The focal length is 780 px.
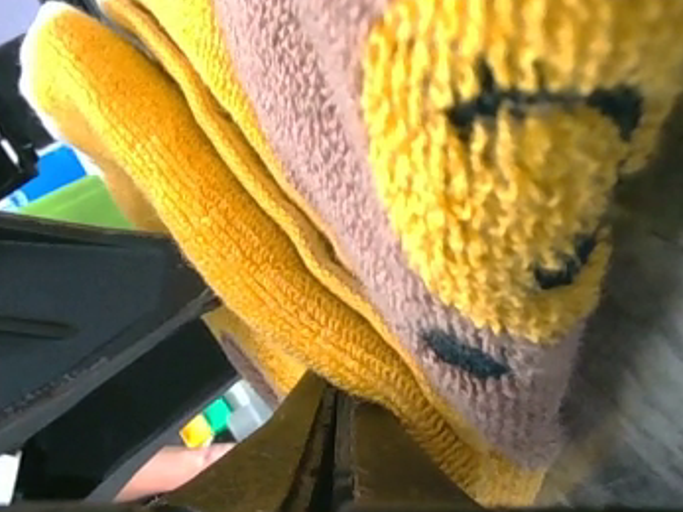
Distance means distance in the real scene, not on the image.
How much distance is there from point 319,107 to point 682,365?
4.7cm

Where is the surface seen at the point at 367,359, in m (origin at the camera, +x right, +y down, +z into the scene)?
(0.004, 0.015, 0.116)

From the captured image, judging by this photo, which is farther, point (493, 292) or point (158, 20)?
point (158, 20)

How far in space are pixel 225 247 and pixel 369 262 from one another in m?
0.035

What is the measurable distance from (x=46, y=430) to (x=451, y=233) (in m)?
0.189

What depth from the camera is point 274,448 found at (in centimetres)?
9.8

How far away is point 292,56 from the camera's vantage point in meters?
0.089

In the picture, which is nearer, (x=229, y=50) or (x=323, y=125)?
(x=323, y=125)

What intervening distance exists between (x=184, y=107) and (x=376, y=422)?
2.43 inches

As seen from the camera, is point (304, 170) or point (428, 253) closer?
point (428, 253)

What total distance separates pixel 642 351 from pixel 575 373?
1.9 centimetres

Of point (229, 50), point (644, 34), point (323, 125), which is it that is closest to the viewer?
point (644, 34)

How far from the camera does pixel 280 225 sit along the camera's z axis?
0.122 metres

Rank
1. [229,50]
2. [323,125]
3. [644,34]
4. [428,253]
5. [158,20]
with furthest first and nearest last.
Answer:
[158,20] → [229,50] → [323,125] → [428,253] → [644,34]

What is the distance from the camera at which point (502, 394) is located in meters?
0.083

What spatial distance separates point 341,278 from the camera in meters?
0.116

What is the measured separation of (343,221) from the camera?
0.101 metres

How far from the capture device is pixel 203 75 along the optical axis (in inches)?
4.82

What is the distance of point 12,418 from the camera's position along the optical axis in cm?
16.0

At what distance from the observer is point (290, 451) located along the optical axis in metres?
0.095

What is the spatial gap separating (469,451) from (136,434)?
12.8 cm

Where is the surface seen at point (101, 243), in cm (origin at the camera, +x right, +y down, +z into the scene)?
(-5.2, -0.3, 17.0)

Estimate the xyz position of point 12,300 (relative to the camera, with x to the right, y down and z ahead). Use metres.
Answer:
(-0.072, 0.010, 0.170)
